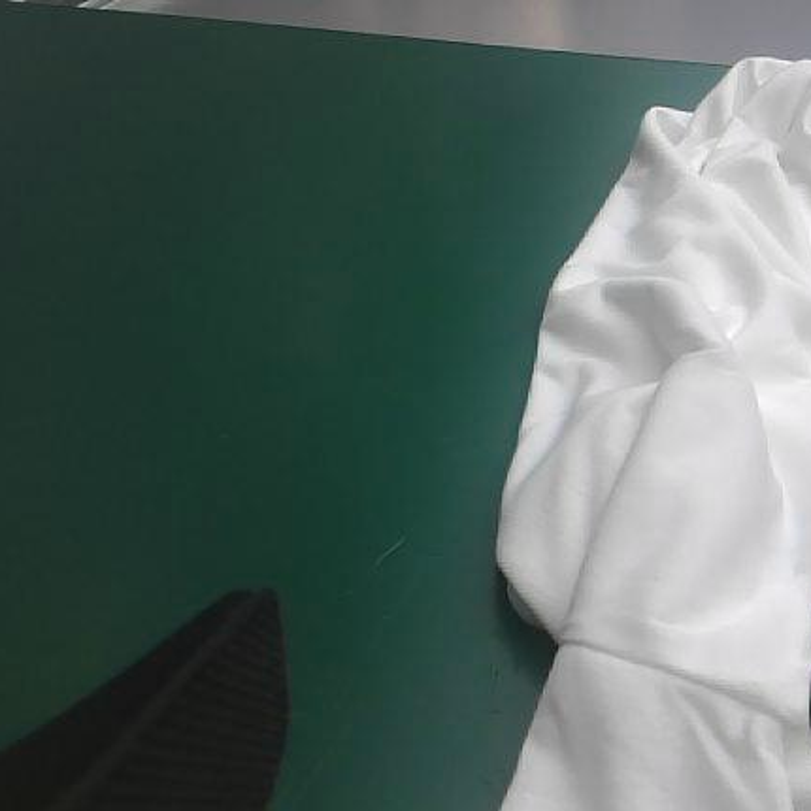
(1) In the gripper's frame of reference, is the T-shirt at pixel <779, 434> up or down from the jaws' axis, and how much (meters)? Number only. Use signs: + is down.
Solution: 0.045
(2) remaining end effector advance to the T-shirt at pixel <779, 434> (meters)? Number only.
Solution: 0.184
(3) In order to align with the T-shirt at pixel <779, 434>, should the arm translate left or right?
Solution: right
